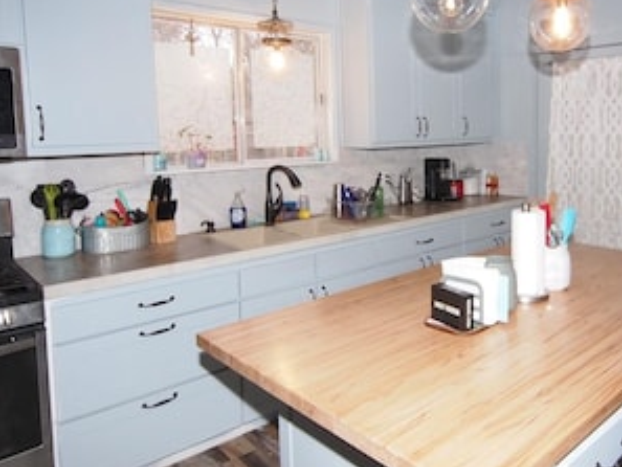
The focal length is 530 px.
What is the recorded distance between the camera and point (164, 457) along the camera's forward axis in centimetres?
268

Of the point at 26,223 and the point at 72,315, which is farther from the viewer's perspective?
the point at 26,223

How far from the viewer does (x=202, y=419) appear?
274cm

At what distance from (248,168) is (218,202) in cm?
27

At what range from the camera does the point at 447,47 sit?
3.74 m

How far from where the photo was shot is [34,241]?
2.76 metres

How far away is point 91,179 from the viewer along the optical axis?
2.87 m

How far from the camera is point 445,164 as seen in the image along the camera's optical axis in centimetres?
391

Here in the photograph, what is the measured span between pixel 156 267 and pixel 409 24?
7.51 feet

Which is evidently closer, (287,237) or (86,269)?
(86,269)

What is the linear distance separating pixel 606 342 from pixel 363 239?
183 cm

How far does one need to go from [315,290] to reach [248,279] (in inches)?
15.4

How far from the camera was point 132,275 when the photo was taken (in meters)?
2.38

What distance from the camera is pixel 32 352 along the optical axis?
2228mm

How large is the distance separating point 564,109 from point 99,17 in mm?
2997

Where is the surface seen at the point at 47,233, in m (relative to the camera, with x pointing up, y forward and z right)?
(0.03, 2.68, -1.13)

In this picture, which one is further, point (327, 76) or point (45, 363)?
point (327, 76)

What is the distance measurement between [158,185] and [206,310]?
745 millimetres

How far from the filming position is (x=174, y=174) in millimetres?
3109

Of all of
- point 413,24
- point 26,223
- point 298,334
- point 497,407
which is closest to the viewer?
point 497,407

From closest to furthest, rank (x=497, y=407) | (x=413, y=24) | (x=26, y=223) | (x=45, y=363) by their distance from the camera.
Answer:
(x=497, y=407)
(x=45, y=363)
(x=26, y=223)
(x=413, y=24)

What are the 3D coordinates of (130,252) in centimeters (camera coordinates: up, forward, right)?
(-6, 276, -80)

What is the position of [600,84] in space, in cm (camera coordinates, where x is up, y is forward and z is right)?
(104, 331, 203)
